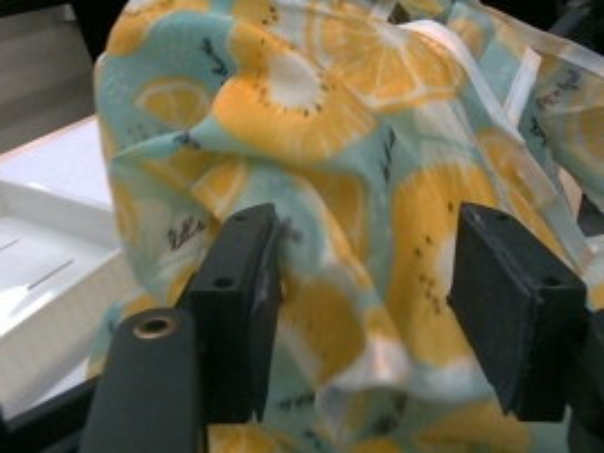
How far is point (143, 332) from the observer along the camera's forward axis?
6.8 cm

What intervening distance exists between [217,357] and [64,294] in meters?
0.219

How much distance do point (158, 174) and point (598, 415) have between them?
0.101 m

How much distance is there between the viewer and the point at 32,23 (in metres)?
1.681

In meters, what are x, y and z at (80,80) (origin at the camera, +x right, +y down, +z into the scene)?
(-0.856, -0.567, 1.897)

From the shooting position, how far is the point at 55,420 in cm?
6.6

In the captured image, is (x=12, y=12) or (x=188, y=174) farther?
(x=12, y=12)

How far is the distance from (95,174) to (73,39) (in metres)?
1.664

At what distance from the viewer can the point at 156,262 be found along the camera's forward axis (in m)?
0.127

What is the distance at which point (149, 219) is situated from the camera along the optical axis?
12.5 centimetres

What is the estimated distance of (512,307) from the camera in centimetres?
7.4

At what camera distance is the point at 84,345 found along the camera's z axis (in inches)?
10.94

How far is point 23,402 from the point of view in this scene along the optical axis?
0.251 meters

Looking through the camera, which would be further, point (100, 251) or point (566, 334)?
point (100, 251)

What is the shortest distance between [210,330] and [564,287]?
5.1 centimetres

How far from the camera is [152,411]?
54 millimetres

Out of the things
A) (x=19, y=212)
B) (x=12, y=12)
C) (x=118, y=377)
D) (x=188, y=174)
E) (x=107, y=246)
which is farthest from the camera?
(x=12, y=12)

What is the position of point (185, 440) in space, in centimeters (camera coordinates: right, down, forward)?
(-1.2, 2.2, 5.0)

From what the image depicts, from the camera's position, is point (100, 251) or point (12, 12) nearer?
point (100, 251)

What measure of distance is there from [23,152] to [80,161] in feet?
0.306

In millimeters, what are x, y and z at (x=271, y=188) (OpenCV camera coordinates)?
(-7, -9, 111)

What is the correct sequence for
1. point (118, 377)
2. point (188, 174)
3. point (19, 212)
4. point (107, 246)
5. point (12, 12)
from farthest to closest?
1. point (12, 12)
2. point (19, 212)
3. point (107, 246)
4. point (188, 174)
5. point (118, 377)
